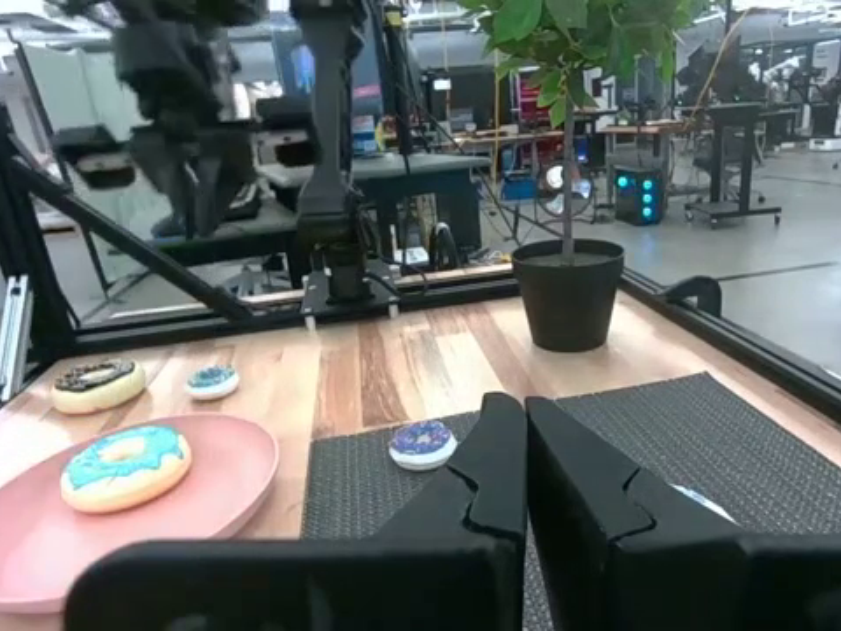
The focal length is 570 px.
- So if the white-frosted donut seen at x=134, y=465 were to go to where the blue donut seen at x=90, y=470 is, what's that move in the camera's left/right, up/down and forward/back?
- 29 mm left / 3 mm down / 3 mm back
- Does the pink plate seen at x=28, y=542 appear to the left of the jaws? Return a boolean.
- true
